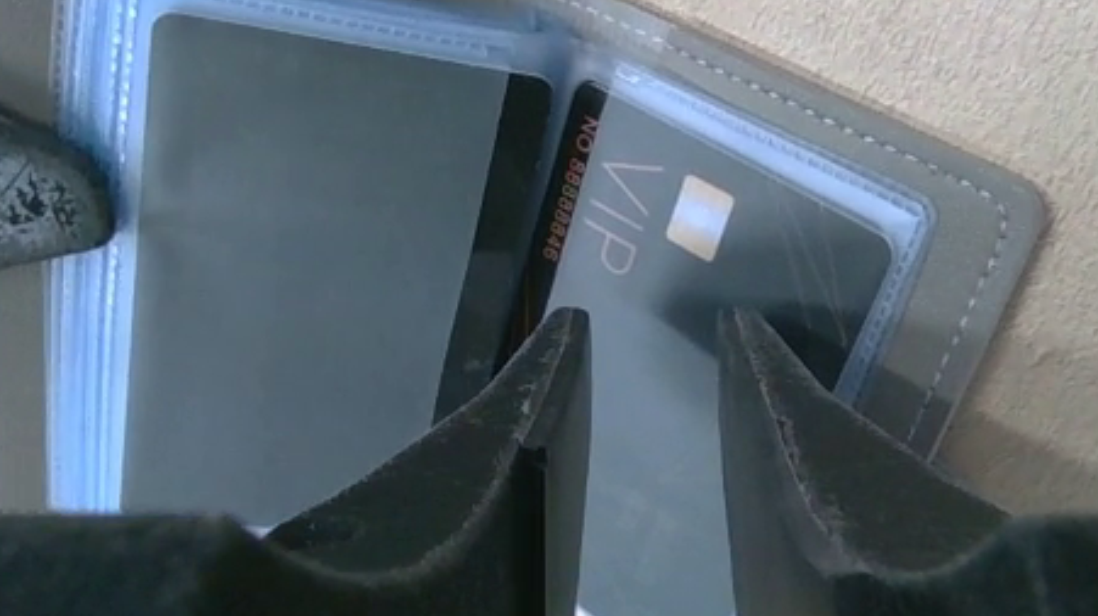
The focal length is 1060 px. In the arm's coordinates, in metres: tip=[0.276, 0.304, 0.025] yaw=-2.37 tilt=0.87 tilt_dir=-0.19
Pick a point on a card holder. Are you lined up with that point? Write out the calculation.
Card holder: pixel (726, 188)
Where the gripper would land, going straight down: (690, 310)
Error right in the image ≈ 0.005 m
Error up in the image ≈ 0.018 m
Image right, in the arm's axes = (cos(yaw), sin(yaw)) = (cos(-2.37), sin(-2.37)) = (-0.717, -0.697)
Image up, in the arm's axes = (-sin(yaw), cos(yaw)) = (0.697, -0.717)
Move = error right × image right + error up × image up = 0.005 × (-0.717, -0.697) + 0.018 × (0.697, -0.717) = (0.009, -0.016) m
Goal = tip + move = (0.276, 0.304) + (0.009, -0.016) = (0.285, 0.288) m
Distance to move = √(0.009² + (-0.016)²) = 0.018 m
Lined up (within 0.02 m)? 0.018 < 0.02, so yes
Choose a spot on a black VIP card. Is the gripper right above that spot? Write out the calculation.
Black VIP card: pixel (678, 237)
Where the gripper would land, going straight down: (690, 310)
Error right in the image ≈ -0.002 m
Error up in the image ≈ 0.011 m
Image right, in the arm's axes = (cos(yaw), sin(yaw)) = (cos(-2.37), sin(-2.37)) = (-0.717, -0.697)
Image up, in the arm's axes = (-sin(yaw), cos(yaw)) = (0.697, -0.717)
Move = error right × image right + error up × image up = -0.002 × (-0.717, -0.697) + 0.011 × (0.697, -0.717) = (0.009, -0.006) m
Goal = tip + move = (0.276, 0.304) + (0.009, -0.006) = (0.285, 0.298) m
Distance to move = √(0.009² + (-0.006)²) = 0.011 m
Lined up (within 0.02 m)? 0.011 < 0.02, so yes
